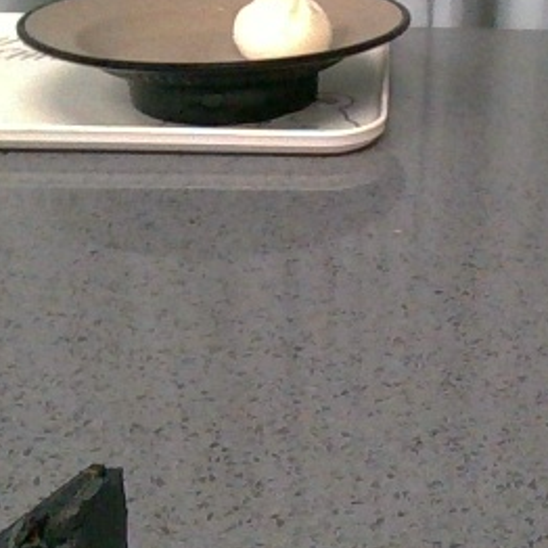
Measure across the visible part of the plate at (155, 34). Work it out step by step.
Real span ≈ 15.7 cm
Opposite edges: (44, 53), (356, 53)
Apparent span = 356 - 44 = 312 px
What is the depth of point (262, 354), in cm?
27.6
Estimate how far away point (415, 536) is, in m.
0.207
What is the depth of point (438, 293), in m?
0.313
